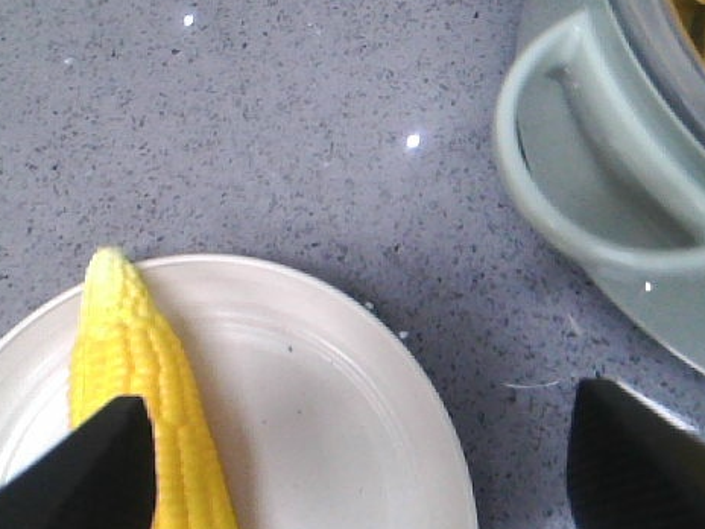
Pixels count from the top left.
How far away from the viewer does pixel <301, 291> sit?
~274mm
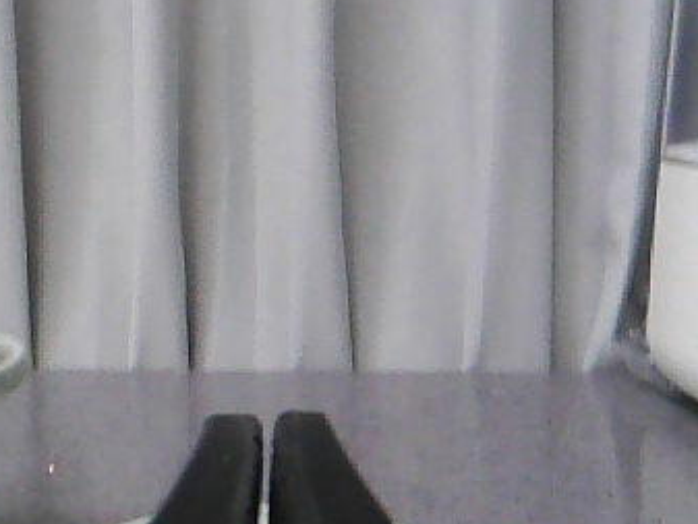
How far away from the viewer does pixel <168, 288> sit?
~787mm
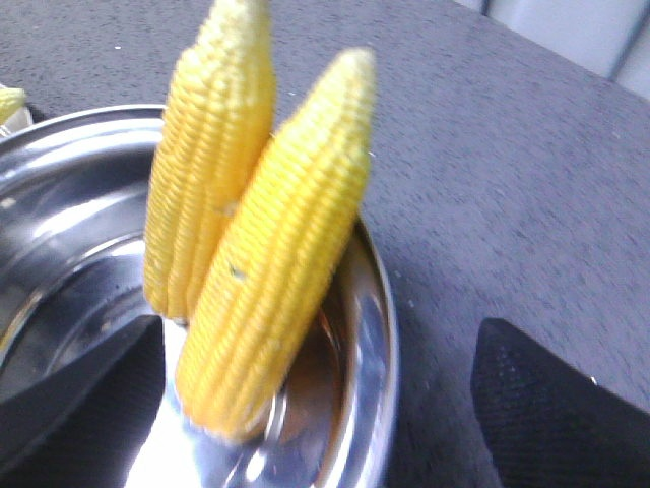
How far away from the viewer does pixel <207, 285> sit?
~214mm
